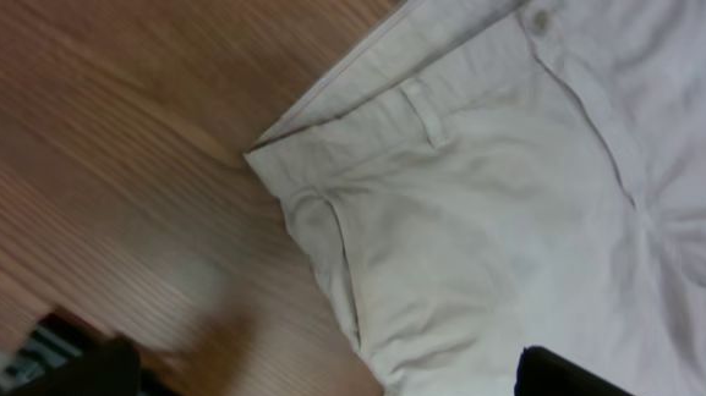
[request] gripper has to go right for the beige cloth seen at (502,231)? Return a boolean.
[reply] true
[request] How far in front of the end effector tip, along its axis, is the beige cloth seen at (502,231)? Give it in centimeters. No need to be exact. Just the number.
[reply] 22
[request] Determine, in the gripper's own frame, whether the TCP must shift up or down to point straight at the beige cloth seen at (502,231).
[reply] down
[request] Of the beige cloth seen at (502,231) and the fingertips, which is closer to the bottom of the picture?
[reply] the fingertips
